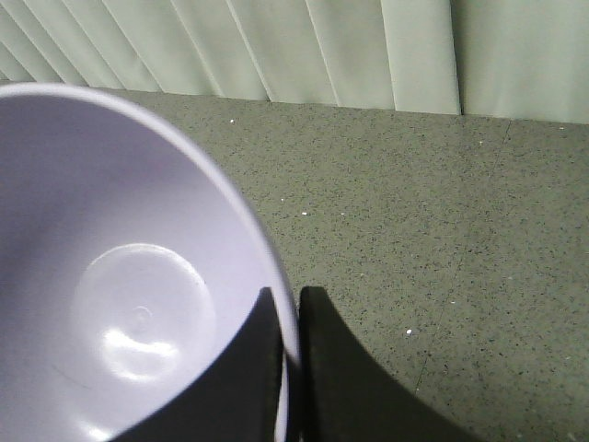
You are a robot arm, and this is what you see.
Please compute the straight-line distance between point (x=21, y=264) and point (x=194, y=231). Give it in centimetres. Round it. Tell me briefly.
A string stretched from point (x=21, y=264) to point (x=194, y=231) would measure 6 cm.
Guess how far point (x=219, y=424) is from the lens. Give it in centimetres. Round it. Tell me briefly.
From where the picture was taken, point (x=219, y=424) is about 6 cm away.
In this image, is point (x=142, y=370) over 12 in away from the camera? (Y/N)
N
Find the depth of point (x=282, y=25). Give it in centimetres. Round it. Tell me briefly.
The camera sees point (x=282, y=25) at a depth of 65 cm.
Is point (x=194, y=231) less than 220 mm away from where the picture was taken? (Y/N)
Y
